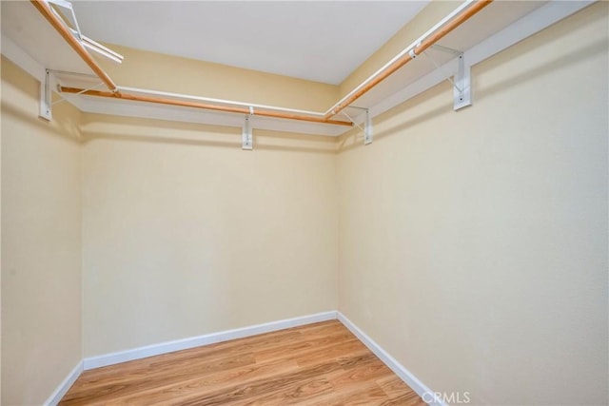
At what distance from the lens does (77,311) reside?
5.53 feet

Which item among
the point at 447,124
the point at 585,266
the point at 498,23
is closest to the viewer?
the point at 585,266

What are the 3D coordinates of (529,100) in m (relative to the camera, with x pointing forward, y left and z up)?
(0.99, -0.94, 0.43)

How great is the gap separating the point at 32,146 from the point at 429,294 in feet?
7.87

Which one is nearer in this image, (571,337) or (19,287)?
(571,337)

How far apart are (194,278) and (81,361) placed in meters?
0.91

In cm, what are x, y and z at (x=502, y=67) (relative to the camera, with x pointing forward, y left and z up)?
(109, -91, 62)

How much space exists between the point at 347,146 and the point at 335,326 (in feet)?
5.85

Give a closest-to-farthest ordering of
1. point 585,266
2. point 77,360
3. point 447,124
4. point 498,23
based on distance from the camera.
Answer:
point 585,266 < point 498,23 < point 447,124 < point 77,360

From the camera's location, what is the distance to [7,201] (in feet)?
3.67

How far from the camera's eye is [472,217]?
3.97 ft

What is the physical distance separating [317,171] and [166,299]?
175 centimetres

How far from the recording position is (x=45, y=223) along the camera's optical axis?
1.36 m

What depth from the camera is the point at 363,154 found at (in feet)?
6.84

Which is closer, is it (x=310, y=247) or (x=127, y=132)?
(x=127, y=132)

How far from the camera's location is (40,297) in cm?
132

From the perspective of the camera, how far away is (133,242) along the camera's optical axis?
6.06 ft

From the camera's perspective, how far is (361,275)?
2129mm

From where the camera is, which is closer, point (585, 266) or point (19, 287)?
point (585, 266)

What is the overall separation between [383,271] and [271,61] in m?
1.97

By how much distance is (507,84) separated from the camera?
1.07m

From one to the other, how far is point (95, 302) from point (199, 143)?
1.45 metres

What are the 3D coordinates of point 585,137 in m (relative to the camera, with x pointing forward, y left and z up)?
(0.84, -1.00, 0.23)
